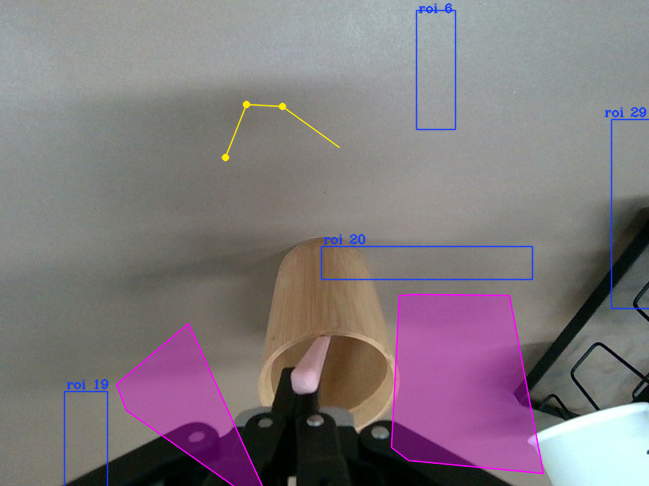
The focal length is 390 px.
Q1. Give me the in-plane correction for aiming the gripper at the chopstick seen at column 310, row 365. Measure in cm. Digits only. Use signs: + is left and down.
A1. -0.4, -1.1

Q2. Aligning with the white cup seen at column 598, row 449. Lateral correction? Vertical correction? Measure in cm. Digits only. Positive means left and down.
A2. -20.4, 9.8

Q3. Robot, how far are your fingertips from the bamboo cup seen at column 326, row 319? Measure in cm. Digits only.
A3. 6.2

